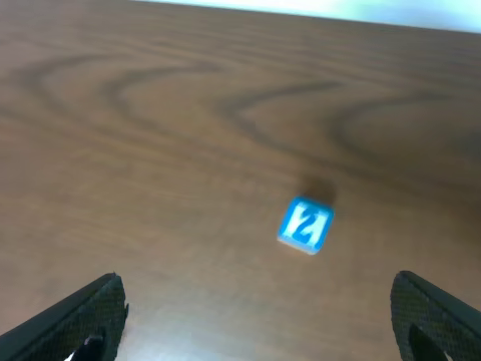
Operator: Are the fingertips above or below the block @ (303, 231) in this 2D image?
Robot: In the 2D image, the fingertips are below the block @ (303, 231).
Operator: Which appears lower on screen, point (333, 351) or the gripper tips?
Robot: Point (333, 351) is lower in the frame.
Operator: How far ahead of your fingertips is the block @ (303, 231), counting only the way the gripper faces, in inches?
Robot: Approx. 4.5 in.
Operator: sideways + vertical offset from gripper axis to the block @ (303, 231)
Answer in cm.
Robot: It's 3.4 cm to the right and 5.3 cm down.
